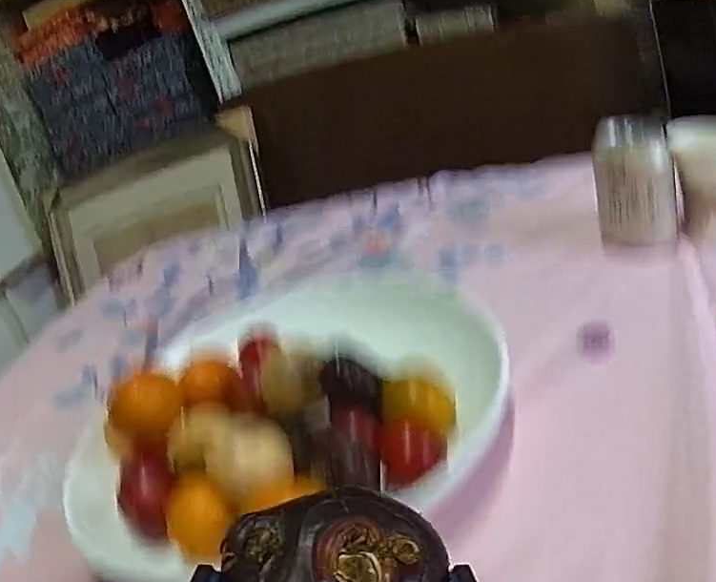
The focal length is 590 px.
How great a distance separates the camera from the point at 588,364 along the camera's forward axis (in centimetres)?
31.6

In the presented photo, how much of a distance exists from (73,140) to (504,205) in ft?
4.54

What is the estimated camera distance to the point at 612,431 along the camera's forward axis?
263mm

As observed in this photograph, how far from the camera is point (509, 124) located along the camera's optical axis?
3.712ft

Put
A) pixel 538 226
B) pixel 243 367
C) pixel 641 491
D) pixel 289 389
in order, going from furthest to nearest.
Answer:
pixel 538 226 → pixel 243 367 → pixel 289 389 → pixel 641 491

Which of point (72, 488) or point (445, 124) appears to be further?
point (445, 124)

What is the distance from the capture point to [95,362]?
0.51 metres

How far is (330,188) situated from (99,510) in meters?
1.05

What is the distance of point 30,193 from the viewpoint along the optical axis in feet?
4.84

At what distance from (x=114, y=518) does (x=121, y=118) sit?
1.41 metres

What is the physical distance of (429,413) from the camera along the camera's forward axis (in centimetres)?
26.8

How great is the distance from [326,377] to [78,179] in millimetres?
1433

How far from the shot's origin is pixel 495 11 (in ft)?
3.75

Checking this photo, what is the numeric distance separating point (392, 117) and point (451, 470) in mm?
1062

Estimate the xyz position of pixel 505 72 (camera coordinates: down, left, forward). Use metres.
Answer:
(-0.449, -0.289, 1.095)

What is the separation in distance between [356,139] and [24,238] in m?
0.95

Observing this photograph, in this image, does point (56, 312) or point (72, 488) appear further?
point (56, 312)

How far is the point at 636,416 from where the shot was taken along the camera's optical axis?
0.878 ft

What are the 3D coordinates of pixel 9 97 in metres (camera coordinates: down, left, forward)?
(-0.610, 0.959, 1.403)

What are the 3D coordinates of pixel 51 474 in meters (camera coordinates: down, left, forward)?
(0.121, 0.219, 0.363)

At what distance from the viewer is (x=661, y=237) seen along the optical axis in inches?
16.28

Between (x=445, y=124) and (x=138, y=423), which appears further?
(x=445, y=124)

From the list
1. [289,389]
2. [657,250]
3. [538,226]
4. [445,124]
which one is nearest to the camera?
[289,389]
